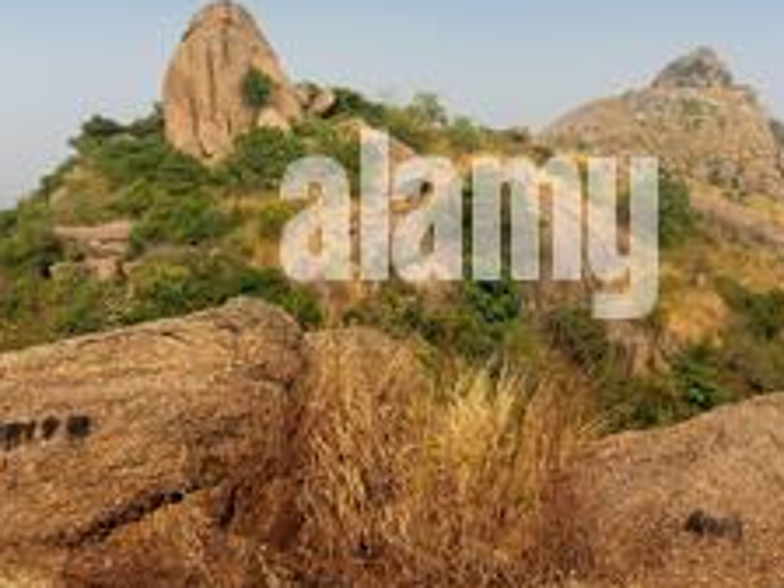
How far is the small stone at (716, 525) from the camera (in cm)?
504.7
